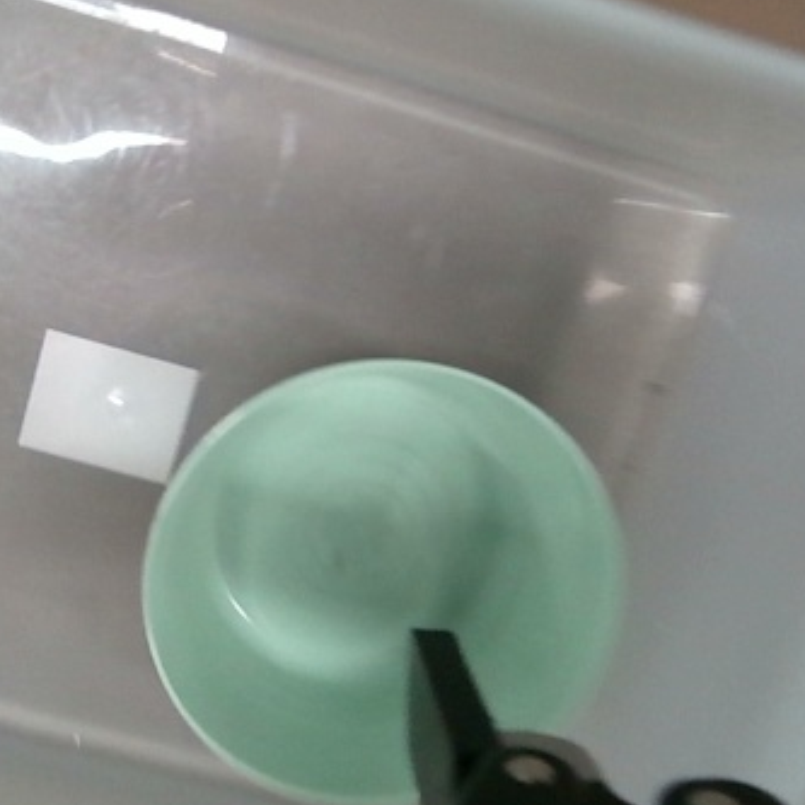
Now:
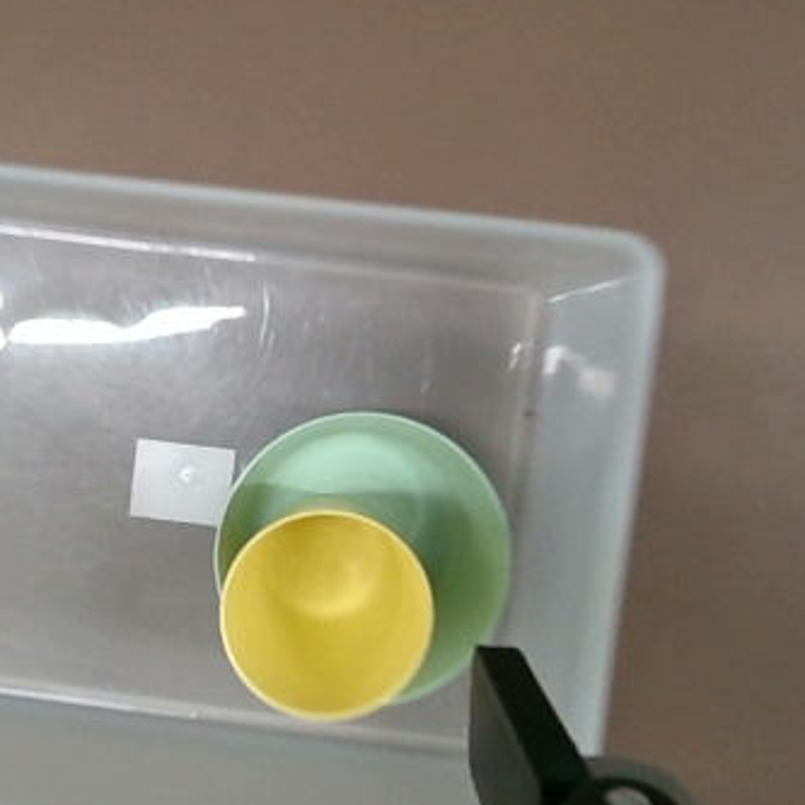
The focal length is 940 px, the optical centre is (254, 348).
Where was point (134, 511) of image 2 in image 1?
[26, 439]
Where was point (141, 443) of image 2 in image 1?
[51, 337]
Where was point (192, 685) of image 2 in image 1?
[79, 699]
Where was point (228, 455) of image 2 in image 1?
[186, 378]
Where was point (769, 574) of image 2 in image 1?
out of view
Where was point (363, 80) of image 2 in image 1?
out of view
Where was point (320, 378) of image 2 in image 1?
[351, 281]
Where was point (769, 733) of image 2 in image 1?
out of view
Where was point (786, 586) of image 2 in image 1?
out of view
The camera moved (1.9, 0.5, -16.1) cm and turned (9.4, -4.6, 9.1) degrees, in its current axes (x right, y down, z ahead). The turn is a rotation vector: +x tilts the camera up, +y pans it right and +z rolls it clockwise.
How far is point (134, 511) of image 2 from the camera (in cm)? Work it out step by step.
In image 1: (26, 439)
Lens distortion: small
Corrected for the turn = (26, 439) rotated by (-9.4, 4.6, -9.1) degrees = (128, 625)
Disparity in y = 625 - 511 = 114 px
Pixels from centre = 625 - 348 = 277 px
Depth = (focal length * move down - pixels from centre * move ahead) / disparity = (940 * 0.5 - 277 * (-16.1)) / 114 = (470 - (-4459.7)) / 114 = 4929.7 / 114 = 43.2 cm
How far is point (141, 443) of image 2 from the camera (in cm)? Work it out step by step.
In image 1: (51, 337)
Lens distortion: small
Corrected for the turn = (51, 337) rotated by (-9.4, 4.6, -9.1) degrees = (139, 517)
Disparity in y = 517 - 443 = 74 px
Pixels from centre = 517 - 348 = 169 px
Depth = (focal length * move down - pixels from centre * move ahead) / disparity = (940 * 0.5 - 169 * (-16.1)) / 74 = (470 - (-2720.9)) / 74 = 3190.9 / 74 = 43.1 cm
